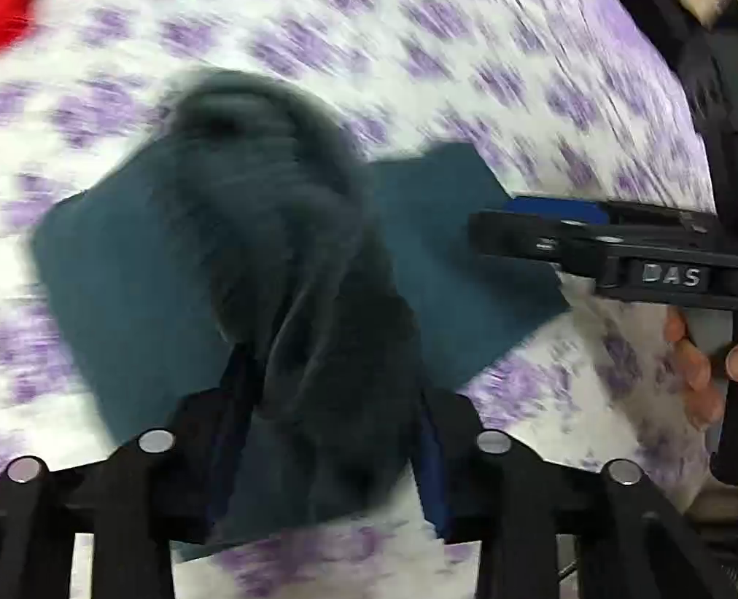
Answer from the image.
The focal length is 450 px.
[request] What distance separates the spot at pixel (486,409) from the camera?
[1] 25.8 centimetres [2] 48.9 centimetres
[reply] 1
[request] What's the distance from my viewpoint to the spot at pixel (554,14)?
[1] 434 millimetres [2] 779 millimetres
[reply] 1
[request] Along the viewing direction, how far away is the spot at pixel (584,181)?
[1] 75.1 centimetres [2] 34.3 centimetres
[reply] 2
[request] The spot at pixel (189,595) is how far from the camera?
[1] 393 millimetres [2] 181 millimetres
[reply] 2
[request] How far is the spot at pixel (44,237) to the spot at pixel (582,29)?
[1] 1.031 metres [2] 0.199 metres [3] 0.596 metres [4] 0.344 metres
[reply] 3
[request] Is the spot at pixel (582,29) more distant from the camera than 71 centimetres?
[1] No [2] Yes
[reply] 1
